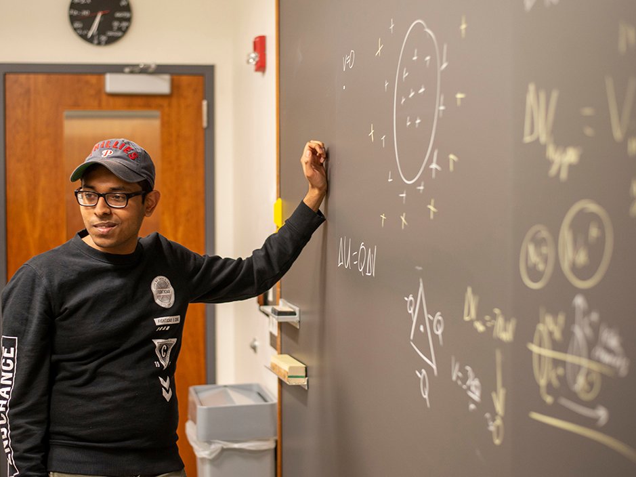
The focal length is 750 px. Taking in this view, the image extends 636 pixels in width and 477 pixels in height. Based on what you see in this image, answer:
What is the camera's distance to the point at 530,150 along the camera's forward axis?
0.85 metres

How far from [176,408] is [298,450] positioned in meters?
0.50

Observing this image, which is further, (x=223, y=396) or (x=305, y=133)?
(x=223, y=396)

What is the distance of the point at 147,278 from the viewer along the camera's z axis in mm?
1707

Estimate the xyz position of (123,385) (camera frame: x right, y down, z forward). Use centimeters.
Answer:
(-42, 32, 164)

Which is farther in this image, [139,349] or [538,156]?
[139,349]

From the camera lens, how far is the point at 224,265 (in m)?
1.88

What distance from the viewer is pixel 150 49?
3.63m

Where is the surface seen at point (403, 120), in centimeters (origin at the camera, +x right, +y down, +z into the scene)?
(14, -20, 126)

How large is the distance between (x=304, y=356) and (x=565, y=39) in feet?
4.56

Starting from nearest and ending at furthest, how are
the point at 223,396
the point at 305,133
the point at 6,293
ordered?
the point at 6,293
the point at 305,133
the point at 223,396

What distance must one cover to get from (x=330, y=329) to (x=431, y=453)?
0.64 meters

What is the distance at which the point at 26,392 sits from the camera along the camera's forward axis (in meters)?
1.55

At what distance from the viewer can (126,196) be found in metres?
1.64

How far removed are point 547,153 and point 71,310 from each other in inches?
44.0

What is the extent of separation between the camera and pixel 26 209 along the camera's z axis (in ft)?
11.6

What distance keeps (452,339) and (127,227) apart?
2.76 ft

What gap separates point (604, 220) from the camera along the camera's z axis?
73 cm

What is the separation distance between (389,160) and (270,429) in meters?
1.34

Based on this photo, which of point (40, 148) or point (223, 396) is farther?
point (40, 148)

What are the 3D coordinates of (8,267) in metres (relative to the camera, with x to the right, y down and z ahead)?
(-1.46, 0.14, 3.54)

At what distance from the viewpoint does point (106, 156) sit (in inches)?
63.9

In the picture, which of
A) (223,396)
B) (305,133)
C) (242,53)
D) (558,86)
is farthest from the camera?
(242,53)
